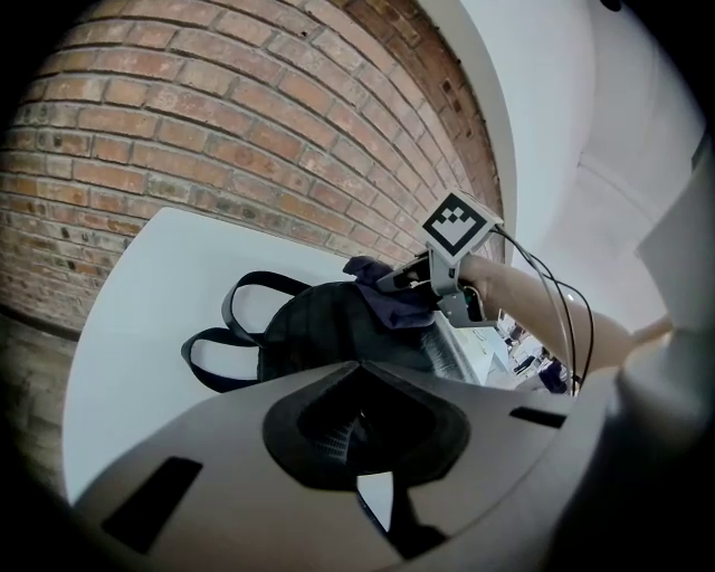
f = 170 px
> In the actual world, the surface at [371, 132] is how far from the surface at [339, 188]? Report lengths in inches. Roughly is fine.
About 6in
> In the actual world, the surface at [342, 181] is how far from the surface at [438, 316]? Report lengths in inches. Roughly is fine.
About 15in
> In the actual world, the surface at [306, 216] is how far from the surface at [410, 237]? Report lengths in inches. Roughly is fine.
About 17in
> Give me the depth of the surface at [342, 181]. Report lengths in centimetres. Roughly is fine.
About 40cm
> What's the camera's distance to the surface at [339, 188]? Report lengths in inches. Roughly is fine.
About 16in
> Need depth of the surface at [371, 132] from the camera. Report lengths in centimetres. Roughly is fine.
About 33cm
